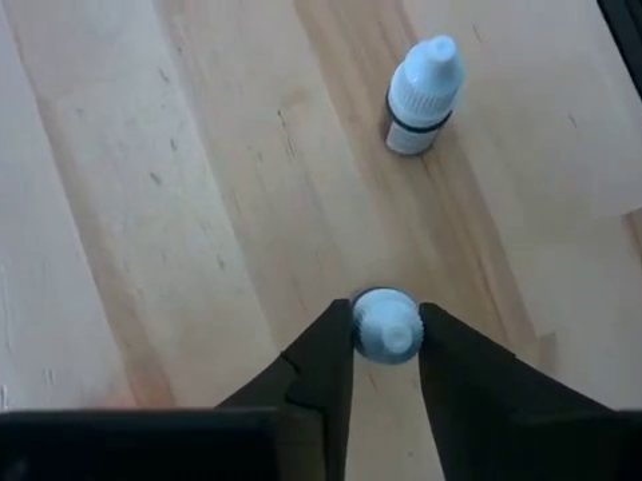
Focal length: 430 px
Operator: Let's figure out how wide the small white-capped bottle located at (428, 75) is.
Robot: Somewhere near 1.7 cm.
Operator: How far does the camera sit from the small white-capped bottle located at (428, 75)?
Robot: The depth is 9.8 cm.
